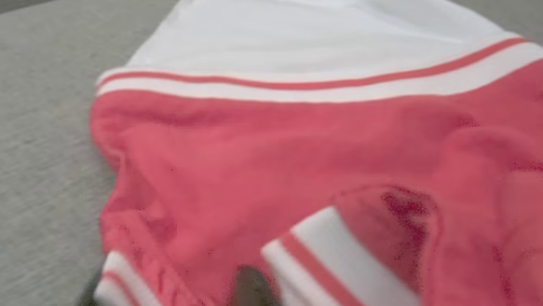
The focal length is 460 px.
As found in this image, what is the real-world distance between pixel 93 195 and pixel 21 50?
2.91 inches

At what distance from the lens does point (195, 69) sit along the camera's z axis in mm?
163

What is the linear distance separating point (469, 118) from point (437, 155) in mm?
18

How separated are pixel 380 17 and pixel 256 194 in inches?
4.85

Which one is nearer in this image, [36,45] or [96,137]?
[96,137]

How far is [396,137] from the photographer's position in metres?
0.153

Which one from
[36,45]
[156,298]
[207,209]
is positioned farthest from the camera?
[36,45]

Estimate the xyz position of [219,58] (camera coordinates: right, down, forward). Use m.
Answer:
(-0.019, -0.034, 0.174)

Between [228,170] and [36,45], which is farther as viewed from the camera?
[36,45]

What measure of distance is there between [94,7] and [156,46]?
39 millimetres

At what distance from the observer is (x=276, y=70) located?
0.565 feet

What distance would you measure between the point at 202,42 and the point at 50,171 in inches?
3.55

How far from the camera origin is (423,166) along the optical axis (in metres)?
0.151

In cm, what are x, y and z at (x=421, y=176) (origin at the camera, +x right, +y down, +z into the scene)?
(4.4, 0.8, 14.8)

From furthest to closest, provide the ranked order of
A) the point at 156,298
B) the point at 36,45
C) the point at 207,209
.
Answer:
the point at 36,45, the point at 207,209, the point at 156,298

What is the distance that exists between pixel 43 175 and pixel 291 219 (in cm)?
6.6

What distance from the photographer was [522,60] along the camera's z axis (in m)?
0.185

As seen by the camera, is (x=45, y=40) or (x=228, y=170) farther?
(x=45, y=40)

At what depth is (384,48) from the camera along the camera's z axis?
19.3cm

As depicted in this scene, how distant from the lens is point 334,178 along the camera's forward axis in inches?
5.43

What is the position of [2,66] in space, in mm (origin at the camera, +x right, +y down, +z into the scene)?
(-87, -29, 141)

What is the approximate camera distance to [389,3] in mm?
224

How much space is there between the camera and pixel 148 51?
16.6cm
